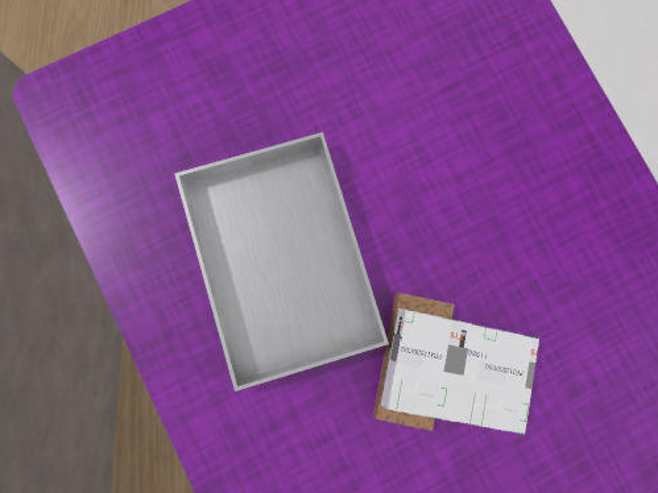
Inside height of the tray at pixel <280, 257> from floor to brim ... 25 millimeters
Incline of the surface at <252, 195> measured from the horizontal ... 0 degrees
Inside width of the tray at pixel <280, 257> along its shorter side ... 100 millimeters
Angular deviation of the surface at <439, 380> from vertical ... 79 degrees
